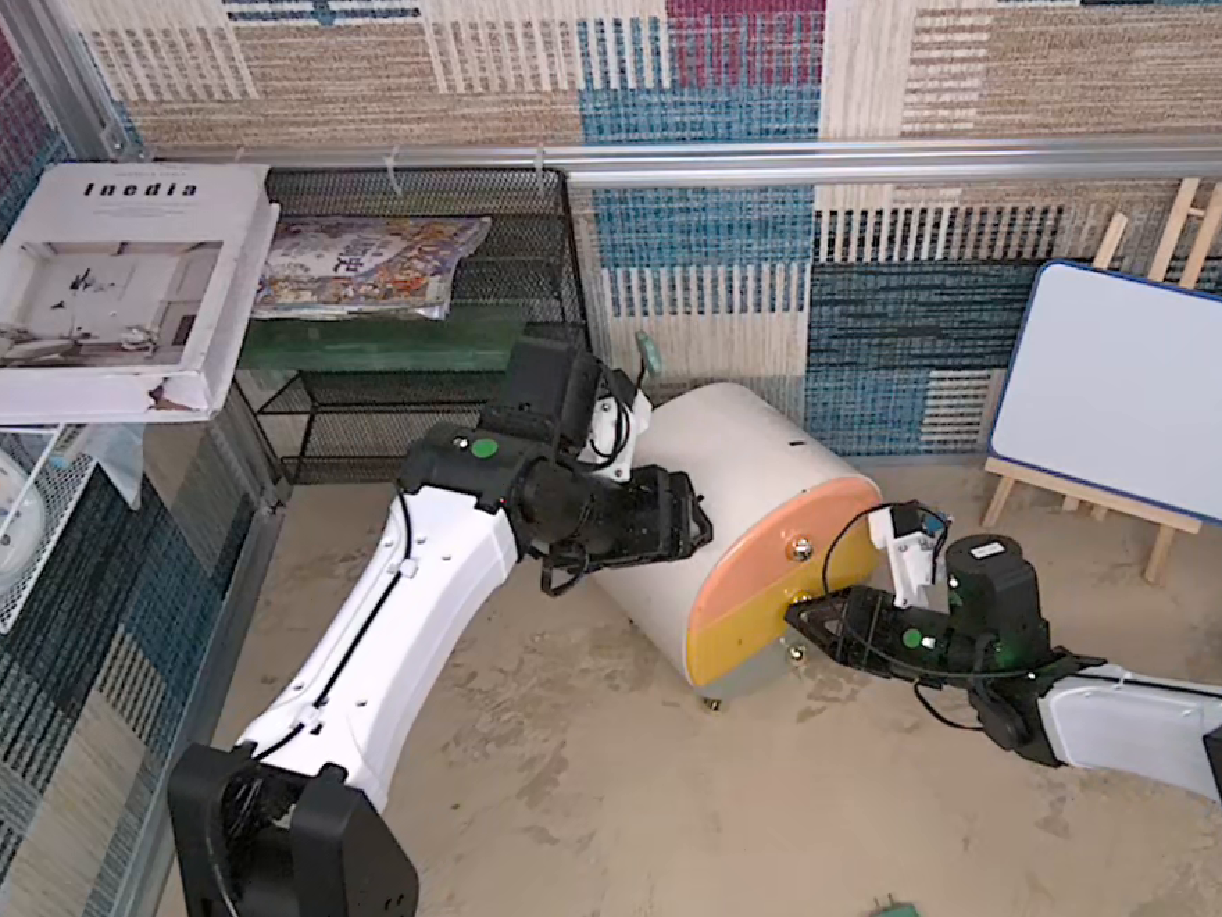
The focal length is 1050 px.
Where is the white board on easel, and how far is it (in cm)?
(1212, 410), 98.9 cm
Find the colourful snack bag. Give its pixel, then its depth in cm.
(318, 263), 86.0 cm
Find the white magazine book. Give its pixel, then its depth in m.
(115, 292), 0.762 m
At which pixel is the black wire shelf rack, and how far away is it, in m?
(324, 398), 1.170 m
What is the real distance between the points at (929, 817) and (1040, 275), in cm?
54.1
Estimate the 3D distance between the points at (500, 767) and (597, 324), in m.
0.472
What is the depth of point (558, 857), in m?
0.939
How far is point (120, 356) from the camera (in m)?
0.719
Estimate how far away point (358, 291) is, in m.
0.833
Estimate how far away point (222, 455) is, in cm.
118.2
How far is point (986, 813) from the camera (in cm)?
95.9
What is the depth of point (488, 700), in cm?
103.4
